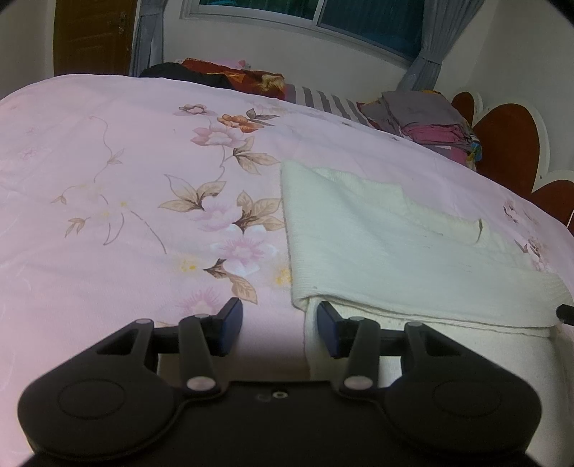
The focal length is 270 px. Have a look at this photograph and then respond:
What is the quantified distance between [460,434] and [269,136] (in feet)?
1.021

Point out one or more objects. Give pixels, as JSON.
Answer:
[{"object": "window", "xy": [358, 18]}, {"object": "red headboard", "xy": [509, 132]}]

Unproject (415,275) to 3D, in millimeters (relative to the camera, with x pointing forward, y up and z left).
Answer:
(202, -27, -110)

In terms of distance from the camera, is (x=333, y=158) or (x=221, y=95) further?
(x=221, y=95)

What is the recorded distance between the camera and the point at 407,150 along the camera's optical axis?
1.323ft

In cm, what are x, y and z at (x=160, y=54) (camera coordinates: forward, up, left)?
(129.8, 125.1, 81.4)

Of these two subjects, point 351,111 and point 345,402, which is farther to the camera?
point 351,111

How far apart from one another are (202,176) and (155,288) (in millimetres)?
115

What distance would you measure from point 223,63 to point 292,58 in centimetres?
45.1

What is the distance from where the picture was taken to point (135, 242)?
0.156m

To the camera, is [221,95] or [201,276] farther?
[221,95]

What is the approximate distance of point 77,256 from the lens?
0.441 feet

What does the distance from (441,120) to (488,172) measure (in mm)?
409

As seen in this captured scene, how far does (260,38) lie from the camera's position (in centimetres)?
134.1

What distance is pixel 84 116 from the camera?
240 millimetres

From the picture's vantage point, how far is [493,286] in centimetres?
22.2

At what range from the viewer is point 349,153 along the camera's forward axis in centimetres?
31.9

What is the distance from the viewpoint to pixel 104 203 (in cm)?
16.8
